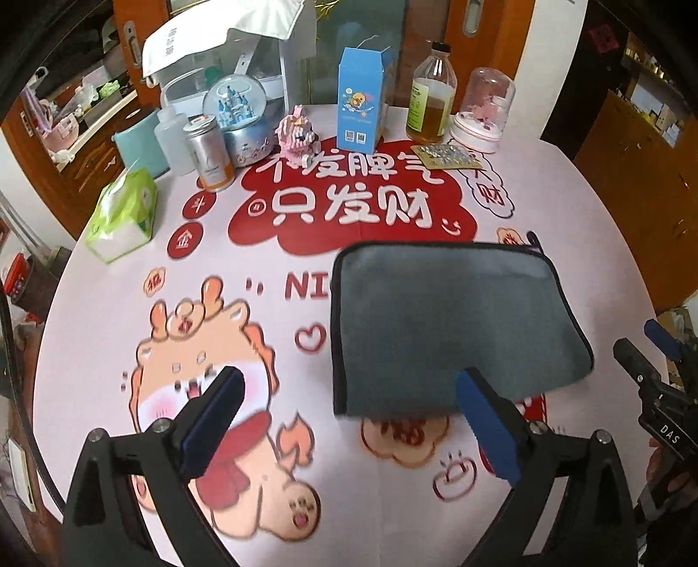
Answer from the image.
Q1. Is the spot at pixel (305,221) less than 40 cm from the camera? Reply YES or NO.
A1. YES.

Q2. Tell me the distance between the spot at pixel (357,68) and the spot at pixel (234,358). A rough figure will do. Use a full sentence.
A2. As the crow flies, the spot at pixel (357,68) to the spot at pixel (234,358) is 39 cm.

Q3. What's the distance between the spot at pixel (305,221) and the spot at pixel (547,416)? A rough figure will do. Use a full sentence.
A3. A string stretched from the spot at pixel (305,221) to the spot at pixel (547,416) would measure 37 cm.

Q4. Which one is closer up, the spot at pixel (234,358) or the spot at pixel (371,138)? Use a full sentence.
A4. When the spot at pixel (234,358) and the spot at pixel (371,138) are compared by distance to the camera, the closer is the spot at pixel (234,358).

